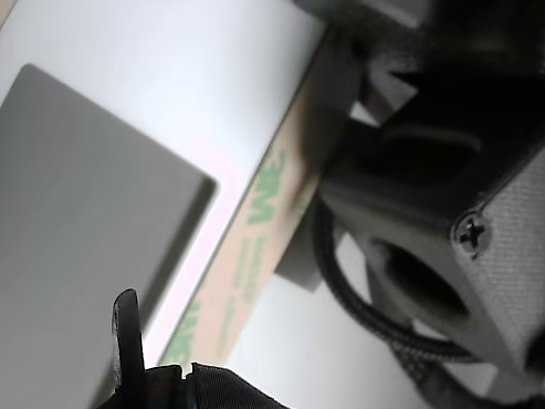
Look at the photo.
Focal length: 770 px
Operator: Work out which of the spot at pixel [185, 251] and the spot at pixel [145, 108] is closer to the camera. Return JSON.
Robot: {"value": "spot at pixel [145, 108]"}
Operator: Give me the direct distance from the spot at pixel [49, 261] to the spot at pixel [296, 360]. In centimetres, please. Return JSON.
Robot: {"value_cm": 13.5}
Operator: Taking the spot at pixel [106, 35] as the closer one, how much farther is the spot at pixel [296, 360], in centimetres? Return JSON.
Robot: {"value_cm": 12.2}
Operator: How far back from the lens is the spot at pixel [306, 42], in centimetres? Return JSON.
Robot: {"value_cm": 21.6}
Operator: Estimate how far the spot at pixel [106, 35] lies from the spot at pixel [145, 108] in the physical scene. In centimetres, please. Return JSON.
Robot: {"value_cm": 2.3}
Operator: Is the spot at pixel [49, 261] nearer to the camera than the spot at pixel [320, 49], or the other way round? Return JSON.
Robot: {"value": "spot at pixel [49, 261]"}
